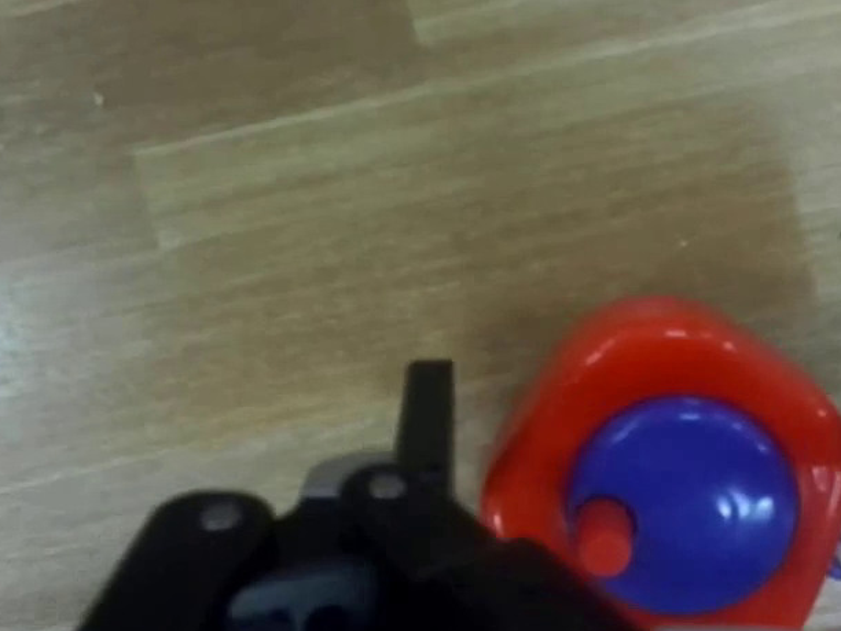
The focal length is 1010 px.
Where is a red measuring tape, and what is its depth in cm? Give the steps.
Pixel: (697, 479)
Edge pixels: (536, 378), (832, 566)
Size in the image = √((832 − 536)² + (566 − 378)²) = 351 px
Actual size ≈ 5.5 cm
Depth = focal length × actual size / size in the image = 1010 × 5.5 / 351 = 15.8 cm
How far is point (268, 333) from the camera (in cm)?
17.9
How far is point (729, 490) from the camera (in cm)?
15.1
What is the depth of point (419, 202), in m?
0.176
